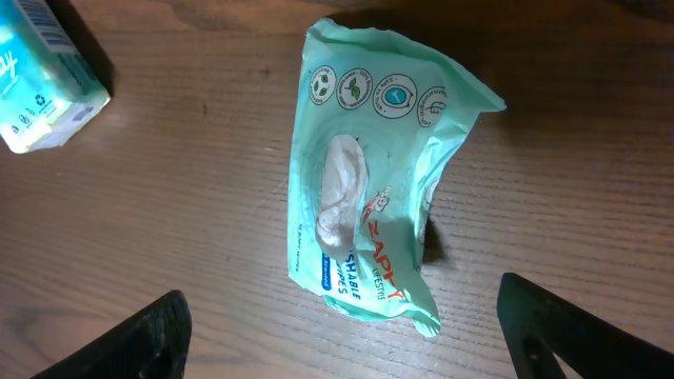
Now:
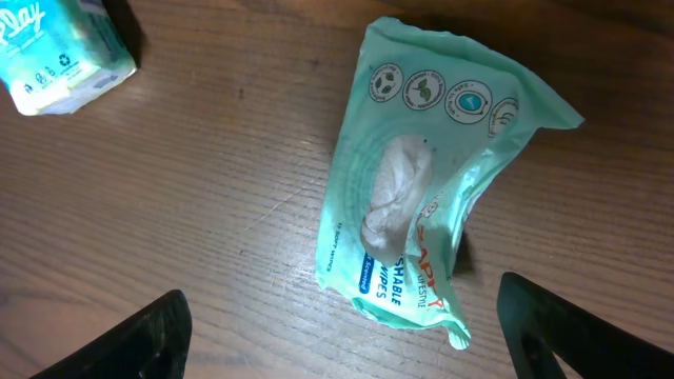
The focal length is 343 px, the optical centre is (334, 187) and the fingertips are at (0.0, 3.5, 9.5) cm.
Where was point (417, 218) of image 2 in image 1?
[363, 214]
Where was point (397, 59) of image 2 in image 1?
[330, 61]
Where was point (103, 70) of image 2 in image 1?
[76, 104]
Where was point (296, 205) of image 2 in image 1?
[270, 210]
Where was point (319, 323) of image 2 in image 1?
[308, 320]
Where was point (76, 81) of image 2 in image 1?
[54, 118]
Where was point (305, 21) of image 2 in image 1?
[252, 33]
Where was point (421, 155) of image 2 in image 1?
[360, 152]
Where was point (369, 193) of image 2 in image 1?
[319, 194]
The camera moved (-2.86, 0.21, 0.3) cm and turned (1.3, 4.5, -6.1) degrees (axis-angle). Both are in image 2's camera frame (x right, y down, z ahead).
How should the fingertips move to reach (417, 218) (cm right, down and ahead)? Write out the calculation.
In image 1: (363, 214)
Lens distortion: small
With the camera's turn undone = (363, 214) rotated by (-1.3, -4.5, 6.1) degrees = (333, 223)
Shift in x = 333 - 417 = -84 px
Pixels from centre = 333 - 334 = -1 px
Depth = (focal length * move right - pixels from centre * move ahead) / shift = (343 * (-2.86) - (-1) * 0.3) / (-84) = (-980.98 - (-0.3)) / (-84) = -980.68 / (-84) = 11.7 cm
Right of the camera = (x - centre x) * depth / focal length = (417 - 334) * 11.7 / 343 = 2.8 cm
Down from the camera = (y - centre y) * depth / focal length = (218 - 187) * 11.7 / 343 = 1.1 cm
Offset = (right, down, depth) - fingertips = (2.8, 1.1, 11.7) - (0.0, 3.5, 9.5) = (2.8, -2.4, 2.2) cm
If I closed now, would that point be between the fingertips? no
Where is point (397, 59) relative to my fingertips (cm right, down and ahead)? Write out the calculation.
In image 1: (330, 61)
Lens distortion: small
With the camera's turn undone = (330, 61) rotated by (-1.3, -4.5, 6.1) degrees = (316, 68)
Shift in x = 316 - 397 = -81 px
Pixels from centre = 316 - 334 = -18 px
Depth = (focal length * move right - pixels from centre * move ahead) / shift = (343 * (-2.86) - (-18) * 0.3) / (-81) = (-980.98 - (-5.4)) / (-81) = -975.58 / (-81) = 12.0 cm
Right of the camera = (x - centre x) * depth / focal length = (397 - 334) * 12.0 / 343 = 2.2 cm
Down from the camera = (y - centre y) * depth / focal length = (59 - 187) * 12.0 / 343 = -4.5 cm
Offset = (right, down, depth) - fingertips = (2.2, -4.5, 12.0) - (0.0, 3.5, 9.5) = (2.2, -8.0, 2.5) cm
If I closed now, would that point be between the fingertips? no
